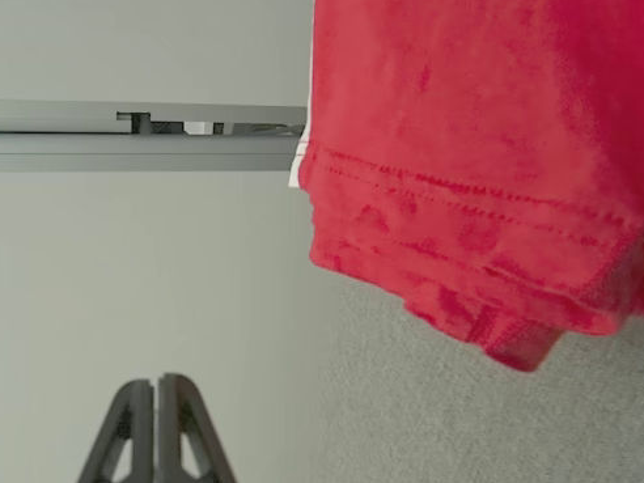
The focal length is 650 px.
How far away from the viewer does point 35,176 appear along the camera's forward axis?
656mm

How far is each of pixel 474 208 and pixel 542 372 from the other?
0.078 meters

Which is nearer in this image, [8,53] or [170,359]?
[8,53]

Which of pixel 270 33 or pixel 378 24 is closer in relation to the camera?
pixel 378 24

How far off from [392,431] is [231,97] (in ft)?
1.504

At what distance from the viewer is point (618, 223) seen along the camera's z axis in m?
0.149

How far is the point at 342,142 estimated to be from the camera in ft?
0.740

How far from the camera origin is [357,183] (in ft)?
0.709

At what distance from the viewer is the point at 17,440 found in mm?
728

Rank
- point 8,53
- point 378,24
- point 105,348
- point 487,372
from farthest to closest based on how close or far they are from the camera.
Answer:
point 105,348 → point 8,53 → point 487,372 → point 378,24

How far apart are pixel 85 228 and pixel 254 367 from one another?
266mm

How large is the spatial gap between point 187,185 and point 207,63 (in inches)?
4.86

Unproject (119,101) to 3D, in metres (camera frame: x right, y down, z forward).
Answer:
(-0.205, -0.146, 0.662)

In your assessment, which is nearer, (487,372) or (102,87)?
(487,372)

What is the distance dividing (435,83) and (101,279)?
58.3cm

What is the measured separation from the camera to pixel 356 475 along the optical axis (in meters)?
0.368

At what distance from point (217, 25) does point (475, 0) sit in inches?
20.65

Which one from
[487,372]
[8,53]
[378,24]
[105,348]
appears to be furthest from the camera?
[105,348]

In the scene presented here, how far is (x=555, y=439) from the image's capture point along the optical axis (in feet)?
0.704

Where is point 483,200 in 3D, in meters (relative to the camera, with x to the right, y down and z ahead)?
(0.037, -0.009, 0.171)

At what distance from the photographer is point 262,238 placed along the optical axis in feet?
2.436

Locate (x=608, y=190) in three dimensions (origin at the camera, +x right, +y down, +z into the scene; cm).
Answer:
(5.5, -0.9, 14.9)

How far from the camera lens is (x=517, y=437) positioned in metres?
0.233
